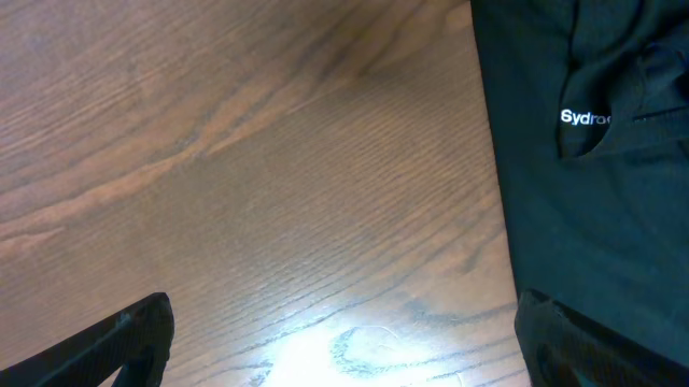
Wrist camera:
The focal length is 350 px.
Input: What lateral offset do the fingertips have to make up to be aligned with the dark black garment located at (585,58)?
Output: Looks like 7.1 inches to the right.
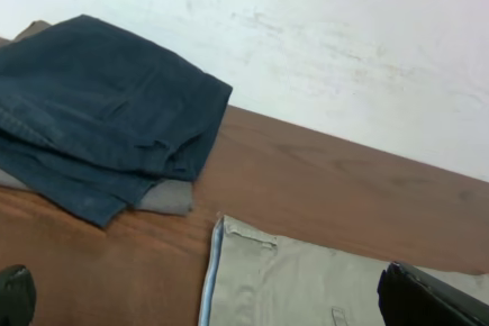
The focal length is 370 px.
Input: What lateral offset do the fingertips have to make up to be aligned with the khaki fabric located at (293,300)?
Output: Looks like 2.9 inches to the right.
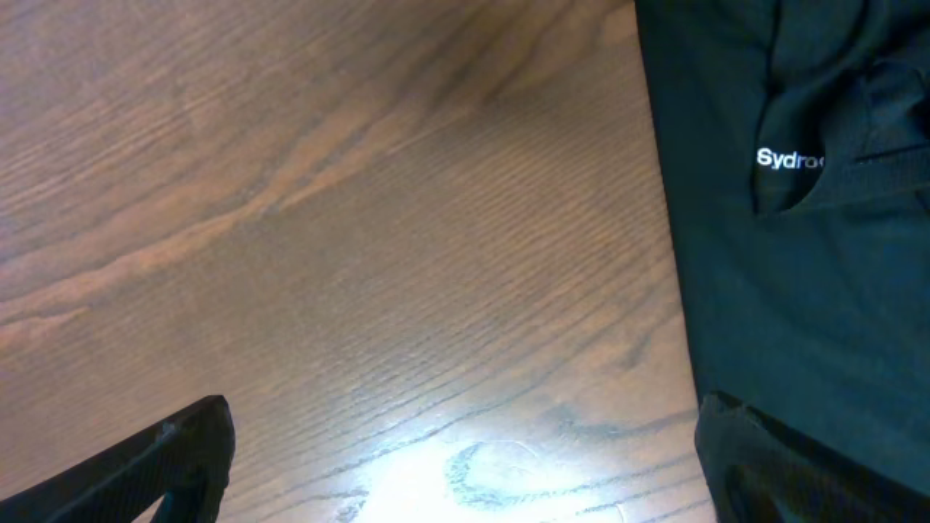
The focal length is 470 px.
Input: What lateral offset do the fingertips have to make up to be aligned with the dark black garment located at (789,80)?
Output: Looks like 7.1 inches to the right.
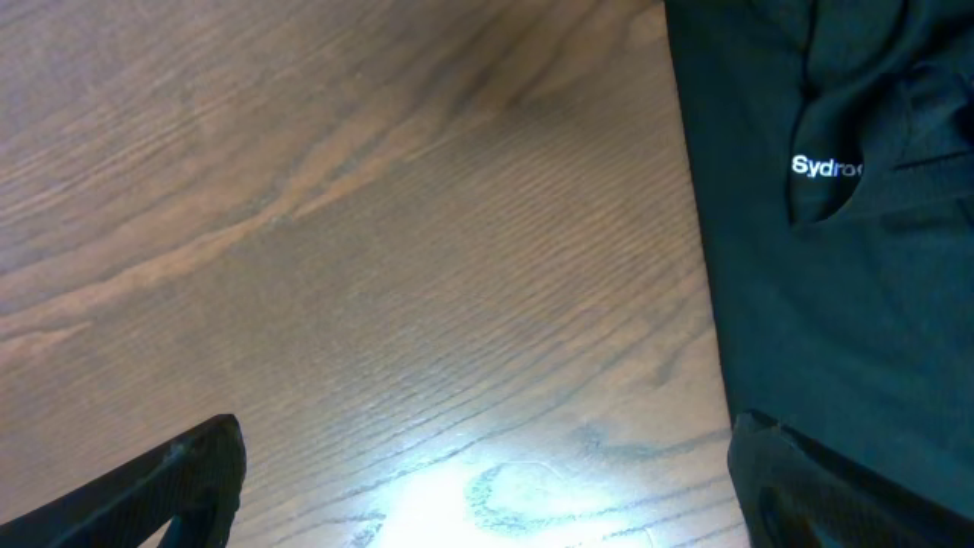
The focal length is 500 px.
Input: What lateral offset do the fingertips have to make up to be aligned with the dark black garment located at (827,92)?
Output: Looks like 7.1 inches to the right.
